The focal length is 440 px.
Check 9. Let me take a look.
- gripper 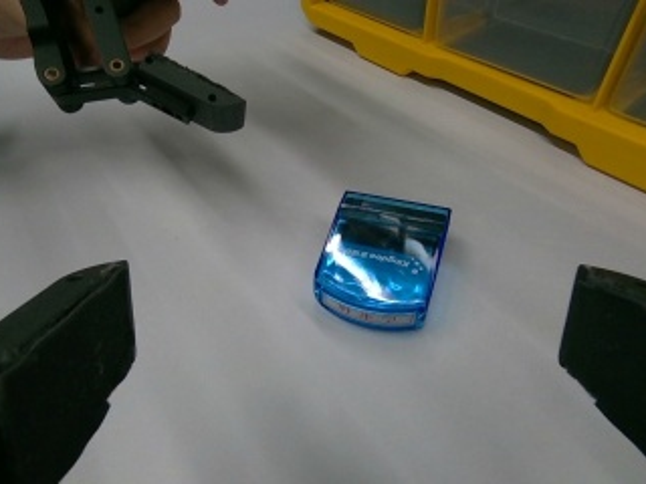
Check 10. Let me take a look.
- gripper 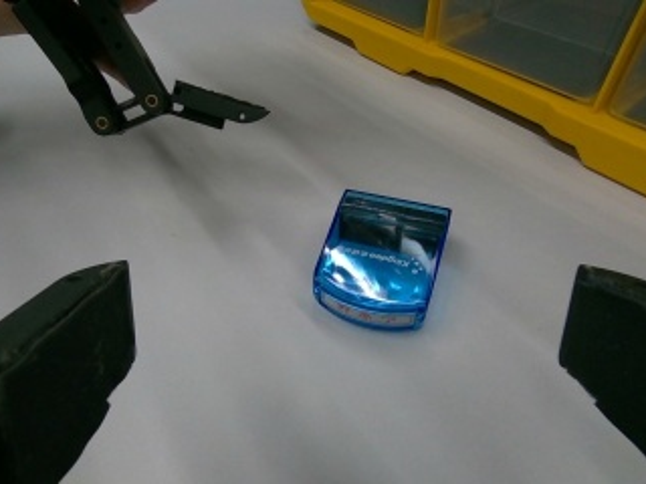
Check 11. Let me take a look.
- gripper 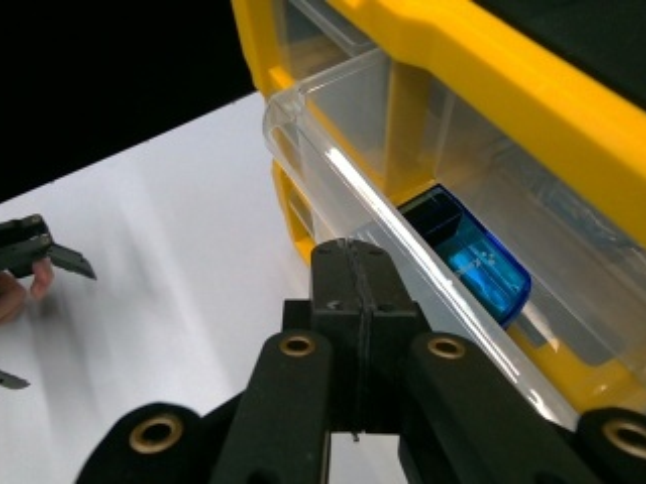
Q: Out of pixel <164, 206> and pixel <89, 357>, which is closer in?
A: pixel <89, 357>
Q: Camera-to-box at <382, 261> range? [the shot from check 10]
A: 180 mm
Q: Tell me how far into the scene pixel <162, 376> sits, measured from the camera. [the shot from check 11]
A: 392 mm
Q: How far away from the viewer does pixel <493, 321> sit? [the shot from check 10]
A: 182 mm
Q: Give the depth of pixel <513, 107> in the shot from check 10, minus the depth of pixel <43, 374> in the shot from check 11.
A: -133 mm
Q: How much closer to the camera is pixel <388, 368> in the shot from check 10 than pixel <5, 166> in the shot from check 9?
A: 110 mm
